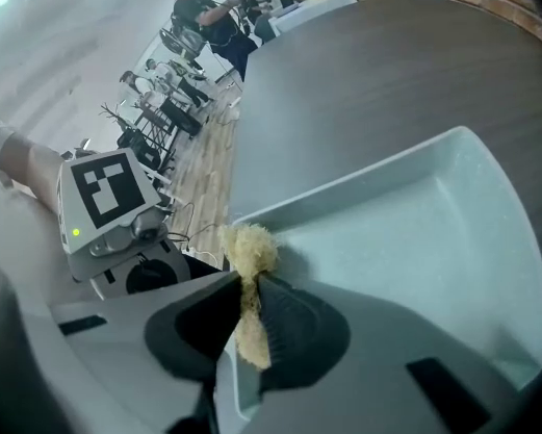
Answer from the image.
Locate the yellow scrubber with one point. column 254, row 244
